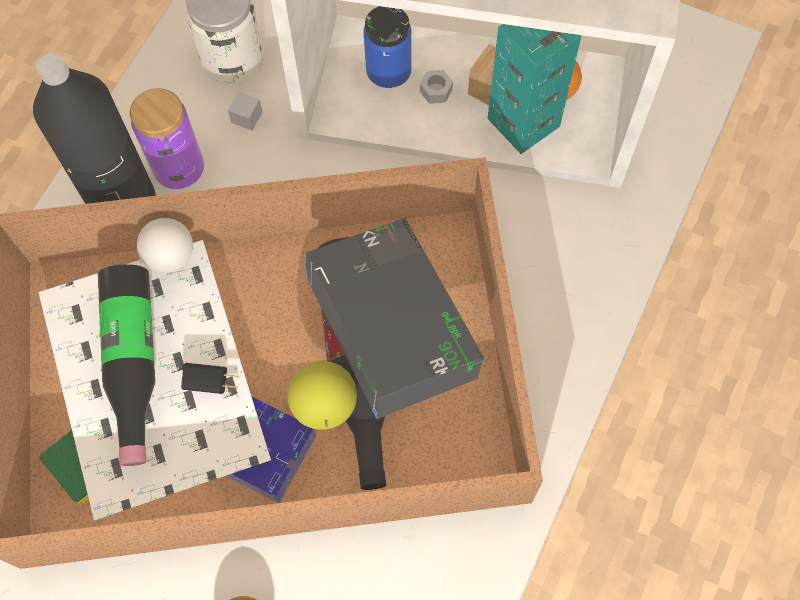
- Does the jar at column 388, row 46 lie farther from the camera than the surface at column 14, row 36? Write 1 for yes and 0 for no.
= 0
- If I drew a straight line from the box at column 392, row 317 to the ball at column 165, row 245, how long would it be (meters)? Just the number.
= 0.29
- Along the viewing direction, how far away is the box at column 392, row 317 (meters)? Just the number.
= 1.24
- How far away from the viewer does the ball at column 165, row 245 sit (meters)? Just the number.
= 1.31
- What's the camera's distance to the surface at column 321, row 226 (meters)? Just the number.
= 1.43
- What's the camera's distance to the nut at column 438, row 79 (meters)? Just the number.
= 1.49
